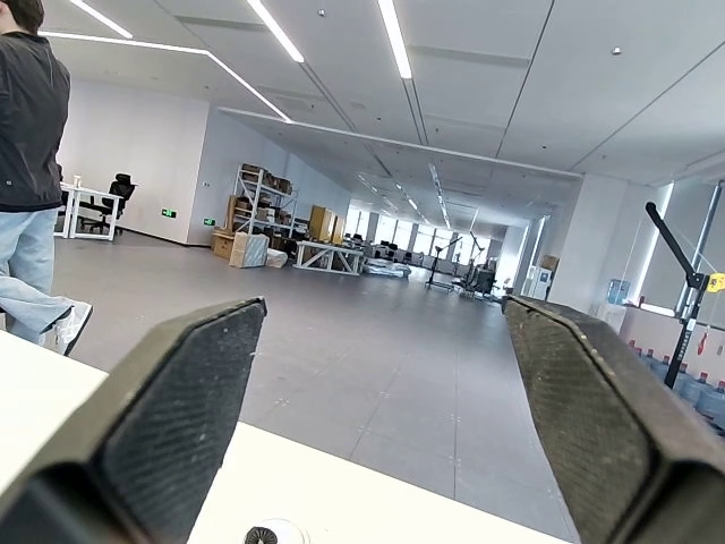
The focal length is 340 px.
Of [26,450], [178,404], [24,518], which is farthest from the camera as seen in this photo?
[26,450]

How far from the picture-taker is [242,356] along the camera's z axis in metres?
0.09

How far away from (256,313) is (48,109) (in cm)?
144.3

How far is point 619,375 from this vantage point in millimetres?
60

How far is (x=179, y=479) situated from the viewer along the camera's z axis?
0.06 m

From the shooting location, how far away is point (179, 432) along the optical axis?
63 millimetres

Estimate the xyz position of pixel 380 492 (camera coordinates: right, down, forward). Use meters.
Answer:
(0.006, 0.219, 0.371)

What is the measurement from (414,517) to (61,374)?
18.40 inches

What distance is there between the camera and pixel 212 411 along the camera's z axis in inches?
2.90

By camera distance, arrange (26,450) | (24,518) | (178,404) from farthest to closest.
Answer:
(26,450), (178,404), (24,518)

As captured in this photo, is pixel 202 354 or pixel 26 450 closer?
pixel 202 354

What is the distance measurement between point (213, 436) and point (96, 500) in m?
0.03

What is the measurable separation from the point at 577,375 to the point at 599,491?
0.02 metres

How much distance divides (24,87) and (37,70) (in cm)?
8.0

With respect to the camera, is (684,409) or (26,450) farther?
(26,450)

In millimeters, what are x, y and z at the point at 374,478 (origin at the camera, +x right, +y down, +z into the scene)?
(0, 214, 388)

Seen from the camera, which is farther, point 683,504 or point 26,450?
point 26,450

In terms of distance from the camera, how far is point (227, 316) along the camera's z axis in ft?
0.26

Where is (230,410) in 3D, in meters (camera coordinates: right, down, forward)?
(-0.034, 0.029, 0.081)

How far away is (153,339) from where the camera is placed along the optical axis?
0.07 m

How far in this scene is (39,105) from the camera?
98.6 centimetres

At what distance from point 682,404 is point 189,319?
91mm

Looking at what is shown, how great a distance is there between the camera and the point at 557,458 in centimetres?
7.3
